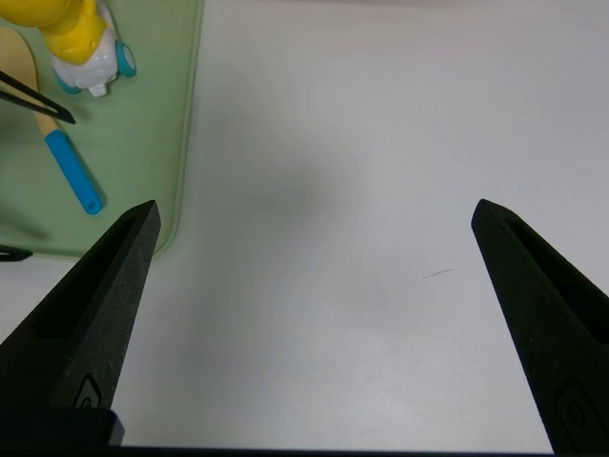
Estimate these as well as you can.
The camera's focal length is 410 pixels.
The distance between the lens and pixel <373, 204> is 31.2 cm.
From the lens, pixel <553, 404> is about 8.3 cm away.
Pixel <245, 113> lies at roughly 32.0 cm from the camera.
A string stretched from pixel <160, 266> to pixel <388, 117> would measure 20.8 cm.
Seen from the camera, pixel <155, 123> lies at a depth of 31.9 cm.
